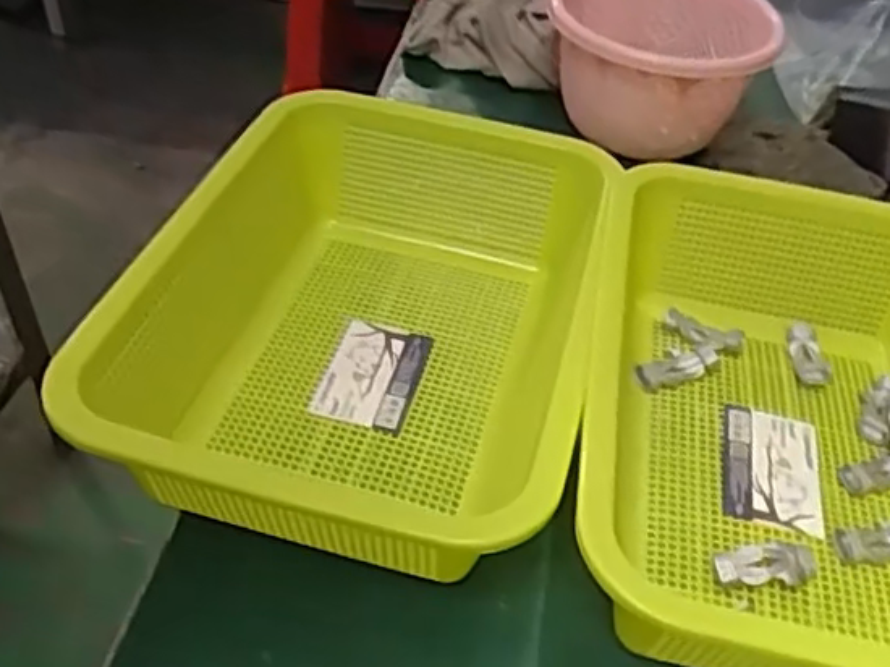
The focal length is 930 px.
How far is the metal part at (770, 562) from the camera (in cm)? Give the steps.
Edge pixels: (712, 563), (815, 565)
Physical span: about 4.2 cm
Span in pixels = sqrt((815 - 712)^2 + (565 - 563)^2) = 103 px
Depth = focal length * physical span / span in pixels = 930 * 4.2 / 103 = 37.9 cm
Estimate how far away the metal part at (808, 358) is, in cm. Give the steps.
Edge pixels: (794, 322), (821, 386)
Physical span: about 3.6 cm
Span in pixels = sqrt((821 - 794)^2 + (386 - 322)^2) = 69 px
Depth = focal length * physical span / span in pixels = 930 * 3.6 / 69 = 48.5 cm
